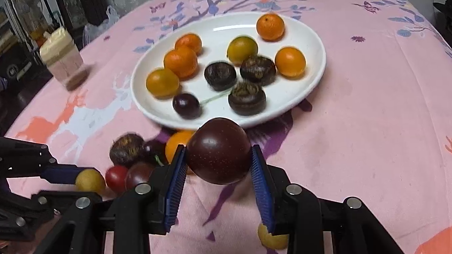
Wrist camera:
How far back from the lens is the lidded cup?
Roughly 0.317 metres.
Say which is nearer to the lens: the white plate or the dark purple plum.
The dark purple plum.
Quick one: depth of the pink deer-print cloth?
Roughly 0.173 metres.
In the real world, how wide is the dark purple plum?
Roughly 0.039 metres.
